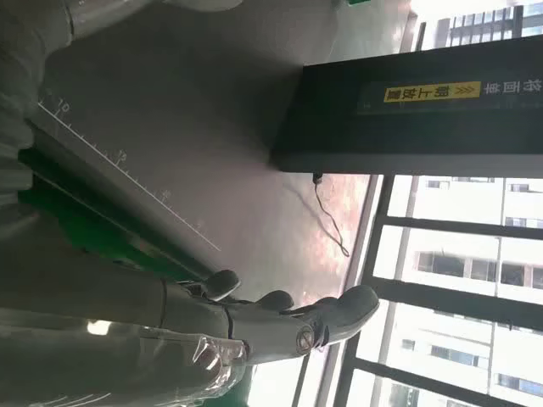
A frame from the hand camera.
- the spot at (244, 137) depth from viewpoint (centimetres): 37
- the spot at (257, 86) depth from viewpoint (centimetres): 39
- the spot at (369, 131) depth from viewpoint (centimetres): 36
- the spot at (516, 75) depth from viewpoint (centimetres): 33
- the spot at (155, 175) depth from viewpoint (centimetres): 28
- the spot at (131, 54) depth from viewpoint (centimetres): 26
